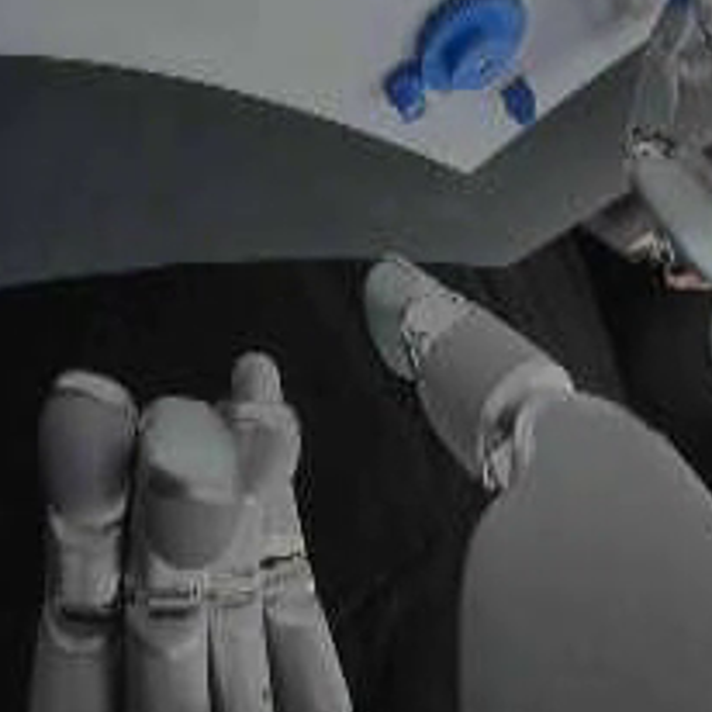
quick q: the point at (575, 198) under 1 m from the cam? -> yes
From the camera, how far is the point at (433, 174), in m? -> 0.391 m
